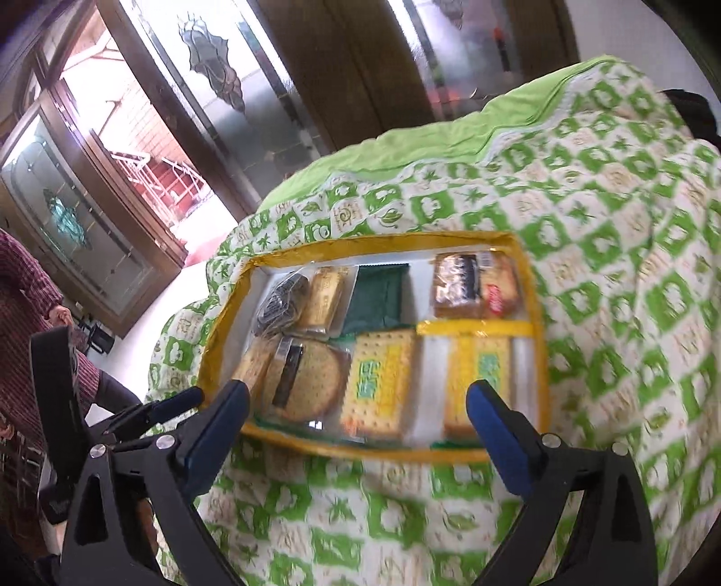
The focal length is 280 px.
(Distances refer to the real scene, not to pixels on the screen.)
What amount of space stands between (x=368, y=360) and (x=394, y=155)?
36.9 cm

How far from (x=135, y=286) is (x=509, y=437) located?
7.257ft

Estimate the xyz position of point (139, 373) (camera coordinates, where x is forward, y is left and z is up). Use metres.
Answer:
(1.203, 1.268, -0.404)

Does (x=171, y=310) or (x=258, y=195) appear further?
(x=171, y=310)

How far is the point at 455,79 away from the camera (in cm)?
64.1

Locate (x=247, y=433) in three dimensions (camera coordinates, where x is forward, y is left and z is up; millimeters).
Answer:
(183, 85, -99)

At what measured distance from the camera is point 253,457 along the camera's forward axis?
0.700 feet

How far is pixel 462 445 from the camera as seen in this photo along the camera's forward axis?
0.525 ft

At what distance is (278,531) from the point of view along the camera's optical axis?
0.17 metres

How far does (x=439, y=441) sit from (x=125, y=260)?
6.981 ft

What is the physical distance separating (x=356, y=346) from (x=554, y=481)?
184mm

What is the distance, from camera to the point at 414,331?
8.55 inches

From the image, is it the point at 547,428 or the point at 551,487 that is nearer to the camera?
the point at 551,487

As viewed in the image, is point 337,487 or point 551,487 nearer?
point 551,487

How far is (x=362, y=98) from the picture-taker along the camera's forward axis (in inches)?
29.27

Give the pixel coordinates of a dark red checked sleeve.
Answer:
(32, 288)

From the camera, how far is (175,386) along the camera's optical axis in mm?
287

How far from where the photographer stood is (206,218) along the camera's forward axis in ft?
7.57
